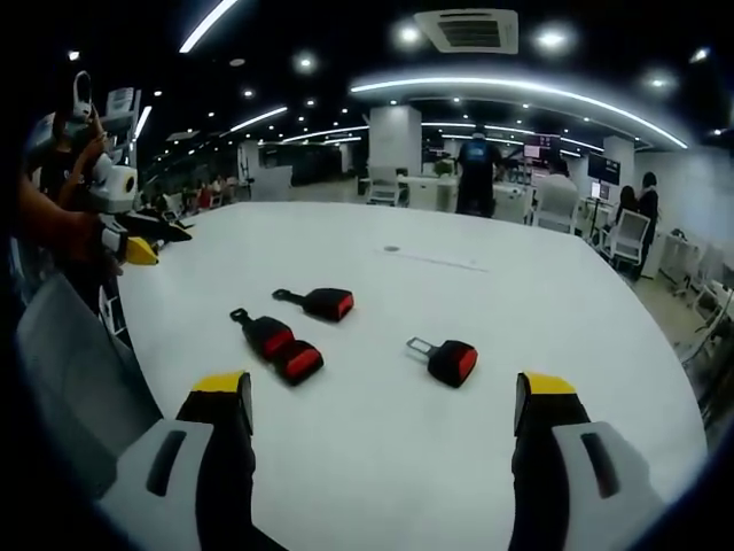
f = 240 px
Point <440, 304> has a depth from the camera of 0.393 m.
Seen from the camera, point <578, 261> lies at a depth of 0.546 m.
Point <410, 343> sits 0.309 m from the camera.
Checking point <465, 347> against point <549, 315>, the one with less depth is point <465, 347>.
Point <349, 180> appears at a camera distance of 5.516 m.
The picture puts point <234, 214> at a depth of 1.405 m.
